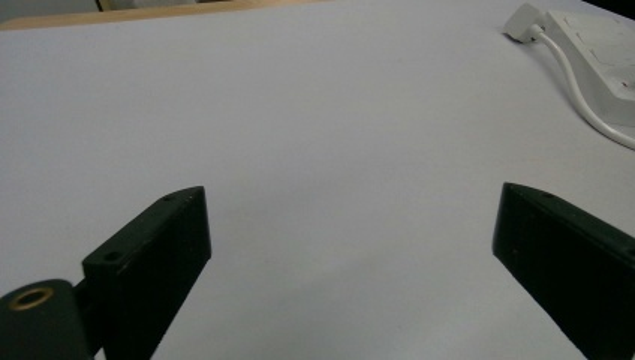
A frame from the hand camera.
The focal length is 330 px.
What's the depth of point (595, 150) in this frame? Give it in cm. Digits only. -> 25.8
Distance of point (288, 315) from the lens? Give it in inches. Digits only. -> 6.0
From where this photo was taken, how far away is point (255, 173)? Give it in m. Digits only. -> 0.215
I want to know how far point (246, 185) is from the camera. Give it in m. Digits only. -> 0.207
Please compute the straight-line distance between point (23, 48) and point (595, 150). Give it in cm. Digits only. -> 50.5
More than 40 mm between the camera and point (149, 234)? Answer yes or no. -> yes
